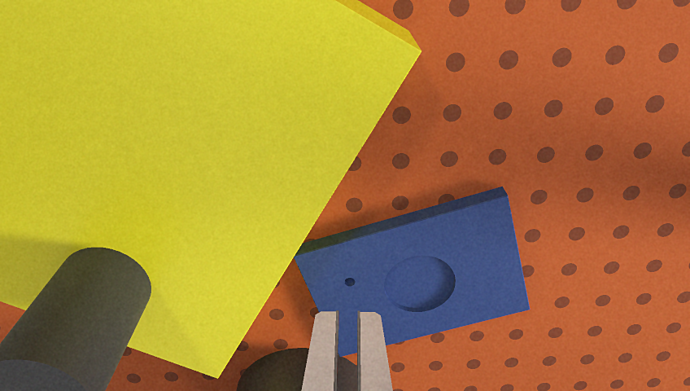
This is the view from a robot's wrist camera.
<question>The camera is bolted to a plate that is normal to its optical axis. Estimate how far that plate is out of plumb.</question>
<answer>approx. 61°</answer>
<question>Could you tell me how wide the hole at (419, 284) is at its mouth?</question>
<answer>approx. 40 millimeters</answer>
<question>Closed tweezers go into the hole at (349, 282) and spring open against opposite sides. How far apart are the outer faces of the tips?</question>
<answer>approx. 6 millimeters</answer>
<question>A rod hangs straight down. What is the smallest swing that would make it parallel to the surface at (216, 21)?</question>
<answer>approx. 90°</answer>
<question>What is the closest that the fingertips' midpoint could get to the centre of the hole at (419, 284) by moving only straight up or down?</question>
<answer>approx. 103 millimeters</answer>
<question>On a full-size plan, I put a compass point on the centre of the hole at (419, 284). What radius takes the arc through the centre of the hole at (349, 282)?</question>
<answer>approx. 40 millimeters</answer>
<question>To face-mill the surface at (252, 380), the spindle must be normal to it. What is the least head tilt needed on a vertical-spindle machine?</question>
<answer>approx. 90°</answer>
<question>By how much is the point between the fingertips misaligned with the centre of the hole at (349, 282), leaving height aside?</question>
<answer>approx. 91 millimeters</answer>
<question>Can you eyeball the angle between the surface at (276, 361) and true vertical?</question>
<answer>approx. 0°</answer>
